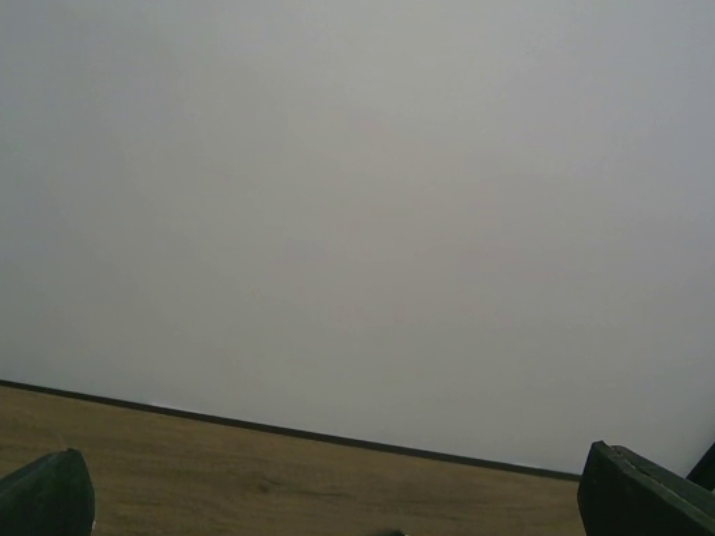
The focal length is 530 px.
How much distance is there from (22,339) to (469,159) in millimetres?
536

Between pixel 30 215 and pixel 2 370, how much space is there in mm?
194

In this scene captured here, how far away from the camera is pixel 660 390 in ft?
2.680

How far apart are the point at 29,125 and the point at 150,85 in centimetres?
12.1

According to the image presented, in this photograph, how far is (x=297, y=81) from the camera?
20.62 inches

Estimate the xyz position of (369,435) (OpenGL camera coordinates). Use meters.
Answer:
(0.015, -0.233, -0.731)

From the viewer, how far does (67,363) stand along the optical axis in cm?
59.1

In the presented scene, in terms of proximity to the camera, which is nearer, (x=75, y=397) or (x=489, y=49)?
(x=489, y=49)

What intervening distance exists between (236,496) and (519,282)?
0.421 meters

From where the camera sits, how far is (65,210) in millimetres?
525

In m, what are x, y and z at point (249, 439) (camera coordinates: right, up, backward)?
(-0.131, -0.208, -0.631)

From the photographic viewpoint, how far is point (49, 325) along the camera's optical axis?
569mm

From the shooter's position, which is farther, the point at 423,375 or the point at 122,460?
the point at 423,375

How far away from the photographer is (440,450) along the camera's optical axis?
771 millimetres

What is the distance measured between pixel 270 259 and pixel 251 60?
20.7 centimetres

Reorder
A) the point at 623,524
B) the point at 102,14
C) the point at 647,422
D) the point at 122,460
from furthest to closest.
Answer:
the point at 647,422, the point at 122,460, the point at 102,14, the point at 623,524

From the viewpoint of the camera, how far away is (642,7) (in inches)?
22.43

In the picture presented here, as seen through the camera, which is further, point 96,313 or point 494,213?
point 494,213

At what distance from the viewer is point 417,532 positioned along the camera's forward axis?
0.590 meters

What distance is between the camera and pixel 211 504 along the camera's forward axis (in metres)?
0.522

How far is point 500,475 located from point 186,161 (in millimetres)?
590

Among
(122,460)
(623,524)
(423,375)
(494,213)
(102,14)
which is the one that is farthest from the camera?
(423,375)

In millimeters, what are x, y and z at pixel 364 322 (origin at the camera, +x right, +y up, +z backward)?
(9, -68, -654)
